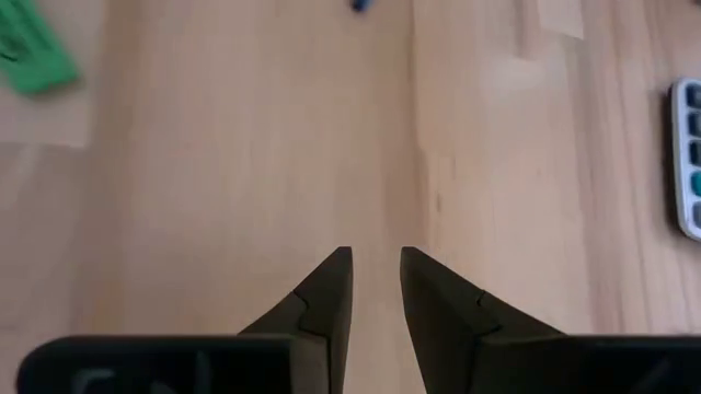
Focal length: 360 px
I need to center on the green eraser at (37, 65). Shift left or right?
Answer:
Left!
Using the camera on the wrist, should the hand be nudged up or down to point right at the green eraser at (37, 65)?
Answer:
Looks like up.
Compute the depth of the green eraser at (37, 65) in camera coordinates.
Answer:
Close to 12.4 cm.
